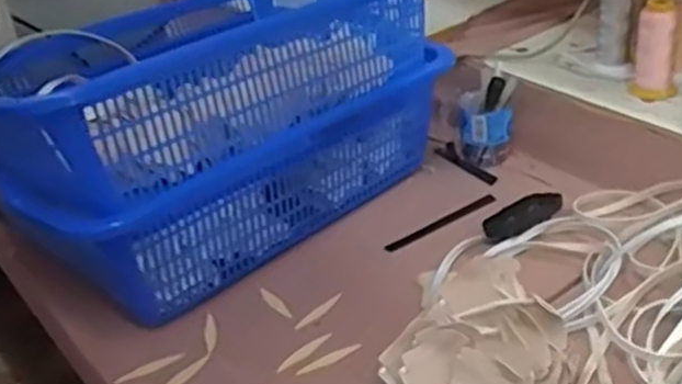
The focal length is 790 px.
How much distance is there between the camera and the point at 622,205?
908 mm

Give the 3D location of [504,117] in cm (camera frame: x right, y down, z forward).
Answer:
(21.3, -9.6, 100.9)

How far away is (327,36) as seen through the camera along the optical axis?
870 millimetres

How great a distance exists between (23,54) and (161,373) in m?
0.460

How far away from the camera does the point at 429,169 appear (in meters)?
1.059

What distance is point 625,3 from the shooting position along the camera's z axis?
39.44 inches

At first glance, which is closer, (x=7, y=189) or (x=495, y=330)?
(x=495, y=330)

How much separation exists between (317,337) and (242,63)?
290mm

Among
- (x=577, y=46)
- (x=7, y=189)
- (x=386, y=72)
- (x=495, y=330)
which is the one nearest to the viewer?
(x=495, y=330)

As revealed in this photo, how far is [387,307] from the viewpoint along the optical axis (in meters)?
0.826

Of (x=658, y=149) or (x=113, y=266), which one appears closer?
(x=113, y=266)

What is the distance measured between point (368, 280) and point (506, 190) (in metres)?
0.240

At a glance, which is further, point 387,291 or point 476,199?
point 476,199

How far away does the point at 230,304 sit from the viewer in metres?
0.875

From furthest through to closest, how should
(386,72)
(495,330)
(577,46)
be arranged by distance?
(577,46) > (386,72) > (495,330)

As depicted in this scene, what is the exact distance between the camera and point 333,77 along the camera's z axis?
34.87 inches

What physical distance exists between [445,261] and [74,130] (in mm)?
398

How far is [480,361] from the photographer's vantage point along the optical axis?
0.638m

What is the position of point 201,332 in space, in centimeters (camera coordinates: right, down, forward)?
(-14.4, 14.7, 83.1)

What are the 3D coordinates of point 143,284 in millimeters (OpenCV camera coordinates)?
(-200, 95, 820)

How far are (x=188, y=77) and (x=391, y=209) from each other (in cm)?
32.0

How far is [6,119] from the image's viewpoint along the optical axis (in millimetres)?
717

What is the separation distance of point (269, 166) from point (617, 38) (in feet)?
1.664
